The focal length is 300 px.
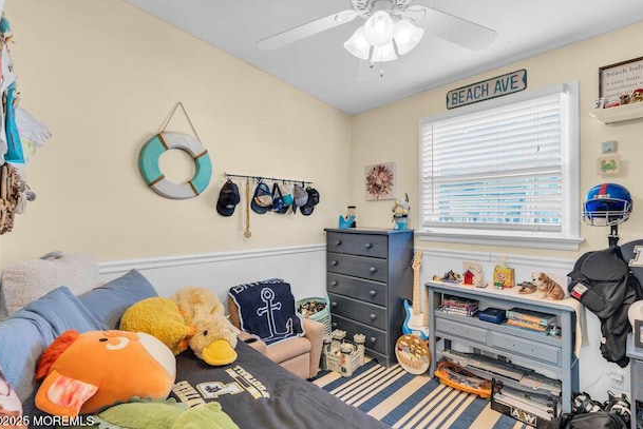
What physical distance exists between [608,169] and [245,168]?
2511mm

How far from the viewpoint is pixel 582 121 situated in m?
1.96

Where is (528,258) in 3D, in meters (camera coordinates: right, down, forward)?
(1.50, 0.32, 2.16)

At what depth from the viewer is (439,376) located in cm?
236

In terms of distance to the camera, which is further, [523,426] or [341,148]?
[341,148]

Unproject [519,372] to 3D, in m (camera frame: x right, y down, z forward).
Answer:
(1.39, 1.11, 2.08)

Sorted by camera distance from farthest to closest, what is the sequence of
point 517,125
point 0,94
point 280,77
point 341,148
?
point 341,148 > point 280,77 > point 517,125 > point 0,94

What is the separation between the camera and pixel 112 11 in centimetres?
188

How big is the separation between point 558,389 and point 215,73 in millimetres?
3230

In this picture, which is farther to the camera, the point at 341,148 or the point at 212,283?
the point at 341,148

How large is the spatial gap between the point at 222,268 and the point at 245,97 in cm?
141

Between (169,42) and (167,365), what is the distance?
2054 mm

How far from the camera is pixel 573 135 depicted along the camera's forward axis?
6.48ft

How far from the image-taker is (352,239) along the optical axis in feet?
9.46

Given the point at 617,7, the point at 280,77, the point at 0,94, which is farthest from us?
the point at 280,77

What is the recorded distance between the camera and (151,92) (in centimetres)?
204

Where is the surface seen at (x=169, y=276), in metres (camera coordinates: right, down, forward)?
(-1.05, 0.43, 2.12)

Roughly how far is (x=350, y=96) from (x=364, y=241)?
1.44 metres

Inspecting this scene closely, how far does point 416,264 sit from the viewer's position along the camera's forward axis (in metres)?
2.77

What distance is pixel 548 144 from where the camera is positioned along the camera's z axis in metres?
2.11

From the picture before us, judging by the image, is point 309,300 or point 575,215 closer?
point 575,215

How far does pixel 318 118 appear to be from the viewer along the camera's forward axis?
10.2ft

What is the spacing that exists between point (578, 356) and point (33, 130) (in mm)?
2949
